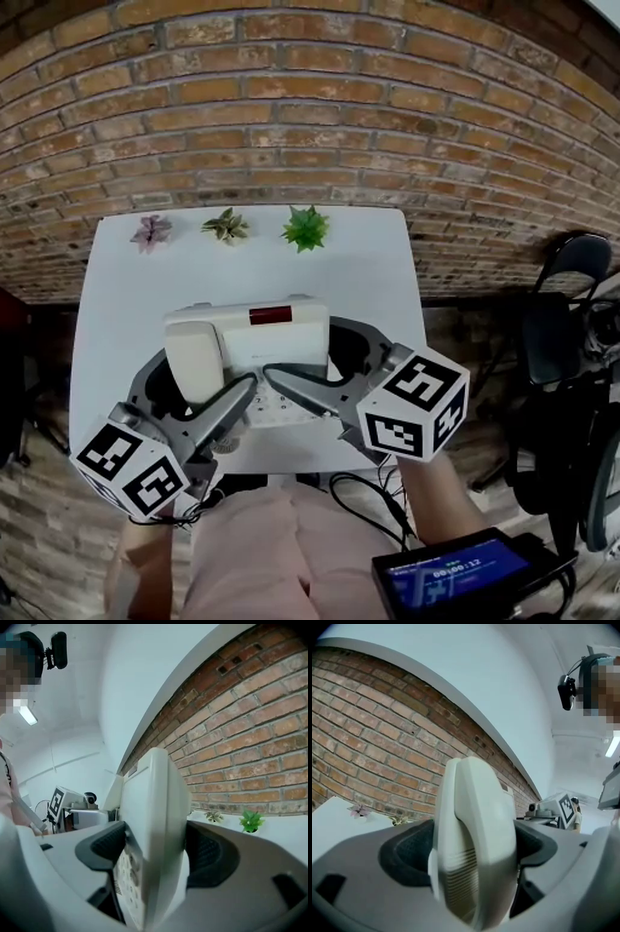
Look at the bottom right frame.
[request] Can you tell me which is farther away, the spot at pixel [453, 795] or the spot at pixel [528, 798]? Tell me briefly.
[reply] The spot at pixel [528, 798] sits farther back.
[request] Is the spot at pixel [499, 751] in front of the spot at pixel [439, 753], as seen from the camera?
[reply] No.
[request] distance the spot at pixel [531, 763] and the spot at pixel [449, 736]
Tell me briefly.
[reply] I get 86.4 centimeters.
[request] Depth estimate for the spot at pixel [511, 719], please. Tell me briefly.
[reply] 51.5 centimeters.
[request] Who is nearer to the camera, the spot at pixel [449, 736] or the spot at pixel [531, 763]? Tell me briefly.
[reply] That's the spot at pixel [449, 736].
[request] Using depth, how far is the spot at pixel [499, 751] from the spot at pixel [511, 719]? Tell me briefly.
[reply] Straight line: 27.1 centimeters.
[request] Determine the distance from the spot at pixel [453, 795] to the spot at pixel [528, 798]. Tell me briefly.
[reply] I get 179.6 centimeters.
